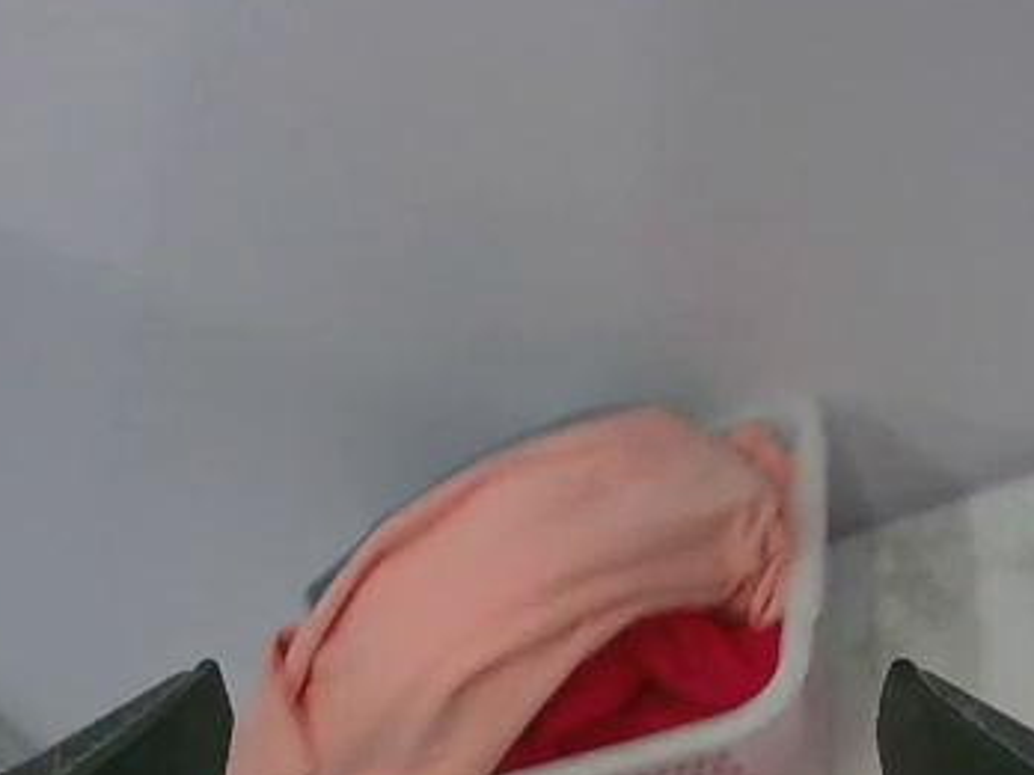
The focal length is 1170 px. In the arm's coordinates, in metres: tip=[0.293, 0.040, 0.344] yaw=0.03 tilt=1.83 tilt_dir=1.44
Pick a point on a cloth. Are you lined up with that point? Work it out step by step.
Cloth: at (494, 583)
Where the gripper would land if lowered vertically: below the picture
Gap right in the picture ≈ -0.131 m
Gap up in the picture ≈ 0.317 m
Picture right, in the arm's axes = (cos(yaw), sin(yaw)) = (cos(0.03), sin(0.03)) = (1.000, 0.030)
Picture up, in the arm's axes = (-sin(yaw), cos(yaw)) = (-0.030, 1.000)
Move = gap right · picture right + gap up · picture up = -0.131 · (1.000, 0.030) + 0.317 · (-0.030, 1.000) = (-0.141, 0.313) m
Goal = tip + move = (0.293, 0.040) + (-0.141, 0.313) = (0.152, 0.353) m
Length of the move = √((-0.141)² + 0.313²) = 0.343 m
Lined up (within 0.02 m)? 0.343 ≥ 0.02, so no
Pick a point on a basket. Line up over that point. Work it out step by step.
Basket: at (732, 770)
Where the gripper would land if lowered vertically: below the picture
Gap right in the picture ≈ -0.074 m
Gap up in the picture ≈ 0.259 m
Picture right, in the arm's axes = (cos(yaw), sin(yaw)) = (cos(0.03), sin(0.03)) = (1.000, 0.030)
Picture up, in the arm's axes = (-sin(yaw), cos(yaw)) = (-0.030, 1.000)
Move = gap right · picture right + gap up · picture up = -0.074 · (1.000, 0.030) + 0.259 · (-0.030, 1.000) = (-0.082, 0.257) m
Goal = tip + move = (0.293, 0.040) + (-0.082, 0.257) = (0.211, 0.297) m
Length of the move = √((-0.082)² + 0.257²) = 0.270 m
Lined up to begin with (within 0.02 m)? 0.270 ≥ 0.02, so no
